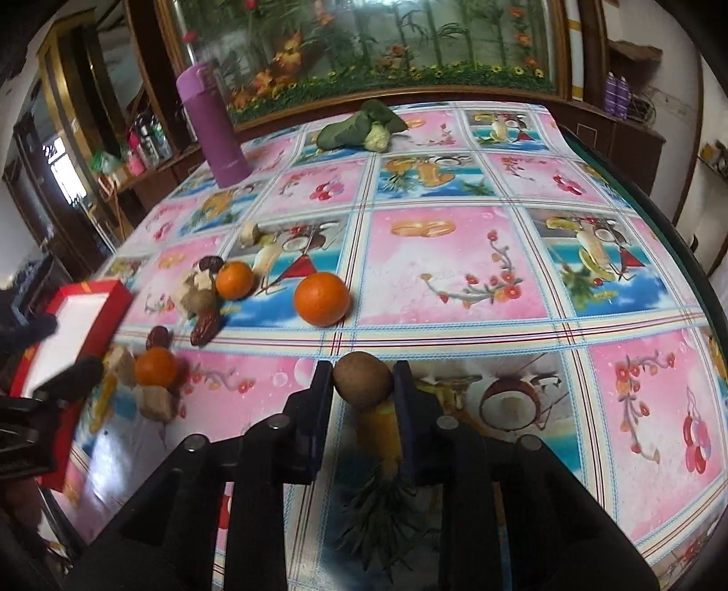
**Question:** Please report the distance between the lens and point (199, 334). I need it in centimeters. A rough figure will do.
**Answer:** 18

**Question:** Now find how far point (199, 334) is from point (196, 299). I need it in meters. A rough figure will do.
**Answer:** 0.03

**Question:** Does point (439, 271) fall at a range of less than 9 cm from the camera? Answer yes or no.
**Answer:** no

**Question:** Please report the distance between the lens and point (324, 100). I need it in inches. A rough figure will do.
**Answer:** 40

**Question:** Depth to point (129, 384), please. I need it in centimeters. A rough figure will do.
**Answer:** 17

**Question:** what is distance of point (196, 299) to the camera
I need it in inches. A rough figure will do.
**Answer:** 8

